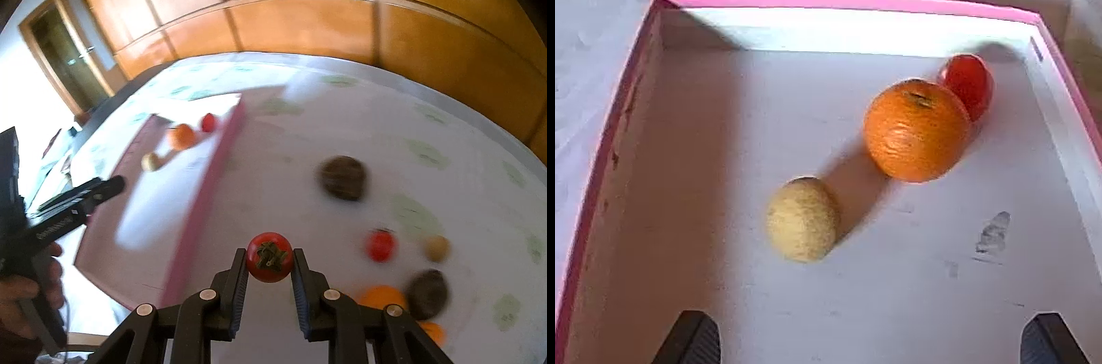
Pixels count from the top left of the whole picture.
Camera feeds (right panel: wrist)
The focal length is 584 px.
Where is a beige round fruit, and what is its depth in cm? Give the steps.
Location: (803, 217)
Edges: (783, 185), (826, 255)
Apparent size = √((826 - 783)² + (255 - 185)²) = 82 px
Actual size ≈ 2.7 cm
Distance = focal length · actual size / apparent size = 584 · 2.7 / 82 = 19.2 cm
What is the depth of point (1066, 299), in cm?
20.2
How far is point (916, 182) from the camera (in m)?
0.218
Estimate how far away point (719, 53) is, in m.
0.265
